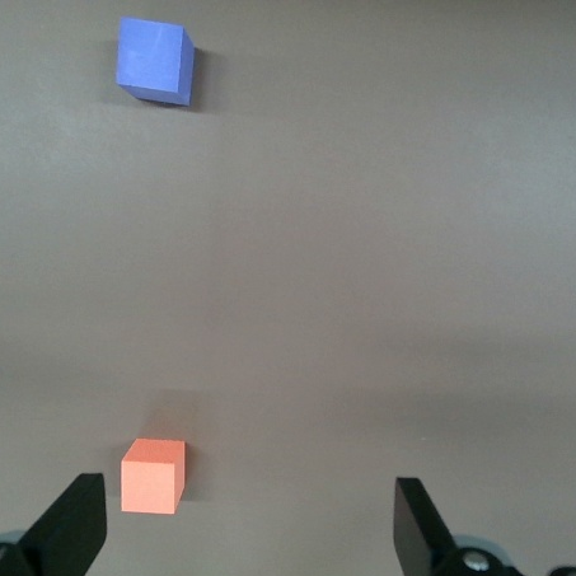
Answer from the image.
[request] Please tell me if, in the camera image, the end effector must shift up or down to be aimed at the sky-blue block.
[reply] Up
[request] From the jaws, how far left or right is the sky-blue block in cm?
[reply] 11.2 cm to the left
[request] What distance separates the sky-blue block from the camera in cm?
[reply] 46.5 cm
